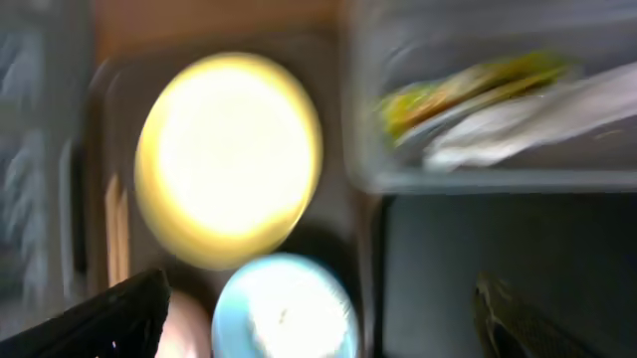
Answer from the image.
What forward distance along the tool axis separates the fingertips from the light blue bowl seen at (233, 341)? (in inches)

5.2

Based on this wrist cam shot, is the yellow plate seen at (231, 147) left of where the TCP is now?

yes

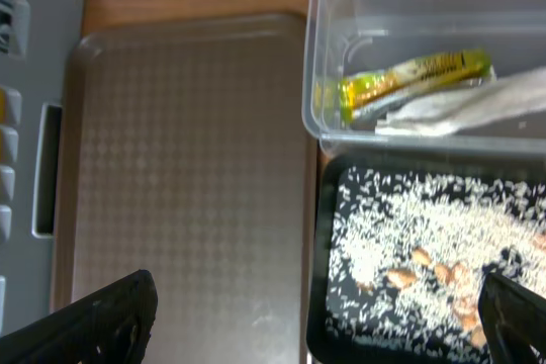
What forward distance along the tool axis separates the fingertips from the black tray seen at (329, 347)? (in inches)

5.6

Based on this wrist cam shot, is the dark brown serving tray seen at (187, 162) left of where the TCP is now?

yes

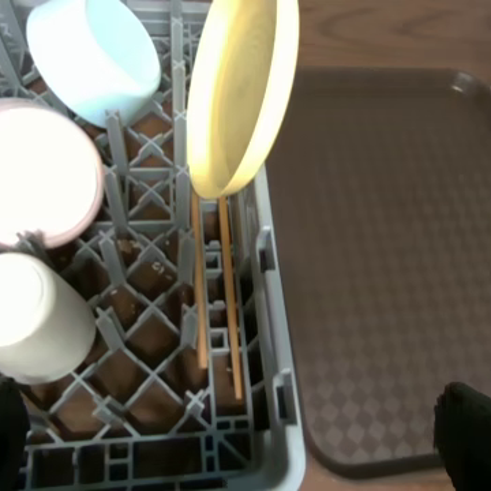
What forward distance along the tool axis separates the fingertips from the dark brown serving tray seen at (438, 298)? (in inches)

10.7

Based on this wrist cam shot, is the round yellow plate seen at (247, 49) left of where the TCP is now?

no

